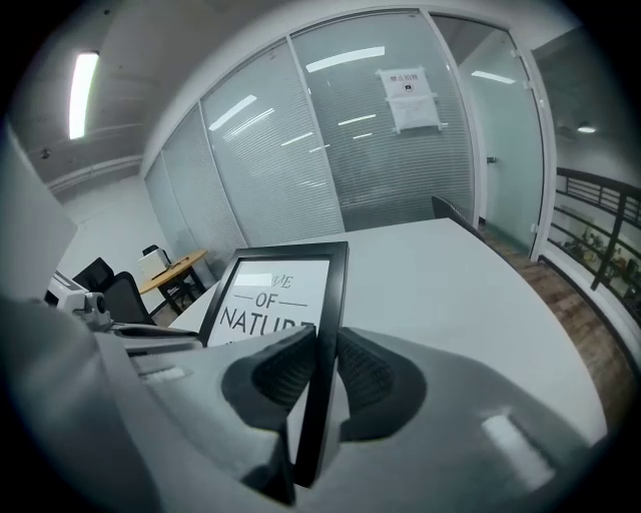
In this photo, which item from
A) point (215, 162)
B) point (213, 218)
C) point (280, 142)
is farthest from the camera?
point (213, 218)

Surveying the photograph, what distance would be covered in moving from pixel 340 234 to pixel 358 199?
1.996 ft

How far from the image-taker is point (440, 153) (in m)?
0.836

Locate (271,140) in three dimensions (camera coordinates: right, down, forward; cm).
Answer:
(-43.4, -94.4, 107.6)

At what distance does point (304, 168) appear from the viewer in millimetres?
1138

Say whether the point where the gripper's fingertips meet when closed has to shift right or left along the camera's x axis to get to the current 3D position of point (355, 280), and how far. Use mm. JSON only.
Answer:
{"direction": "right", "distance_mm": 89}

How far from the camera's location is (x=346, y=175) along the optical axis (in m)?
1.096

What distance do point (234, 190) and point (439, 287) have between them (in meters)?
1.764

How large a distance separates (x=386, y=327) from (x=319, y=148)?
1230mm

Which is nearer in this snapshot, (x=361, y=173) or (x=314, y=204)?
(x=361, y=173)

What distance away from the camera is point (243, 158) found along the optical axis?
1.205 meters

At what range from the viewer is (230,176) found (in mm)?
1322

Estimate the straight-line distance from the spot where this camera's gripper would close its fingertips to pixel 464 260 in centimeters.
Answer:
43.1

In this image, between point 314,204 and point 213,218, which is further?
point 213,218

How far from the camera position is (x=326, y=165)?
108.6 cm

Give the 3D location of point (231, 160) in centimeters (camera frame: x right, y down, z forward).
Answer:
(-90.6, -91.0, 123.6)

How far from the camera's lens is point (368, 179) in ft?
3.508

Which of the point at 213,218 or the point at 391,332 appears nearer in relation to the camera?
the point at 391,332

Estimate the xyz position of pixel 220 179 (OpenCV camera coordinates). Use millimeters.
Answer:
(-1105, -786, 1364)

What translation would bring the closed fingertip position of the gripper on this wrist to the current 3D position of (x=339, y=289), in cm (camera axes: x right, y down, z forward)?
(2.0, -2.2, 2.0)

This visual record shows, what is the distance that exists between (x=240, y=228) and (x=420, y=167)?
1827 millimetres

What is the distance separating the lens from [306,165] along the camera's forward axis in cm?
112.1

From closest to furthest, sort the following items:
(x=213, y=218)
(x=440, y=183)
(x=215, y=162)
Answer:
(x=440, y=183) → (x=215, y=162) → (x=213, y=218)

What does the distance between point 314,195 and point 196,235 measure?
201.1 cm

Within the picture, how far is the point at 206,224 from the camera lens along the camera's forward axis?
1752mm

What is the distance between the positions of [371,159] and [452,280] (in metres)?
1.038

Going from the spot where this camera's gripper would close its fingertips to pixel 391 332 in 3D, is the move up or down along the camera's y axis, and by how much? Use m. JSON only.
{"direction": "down", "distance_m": 0.084}
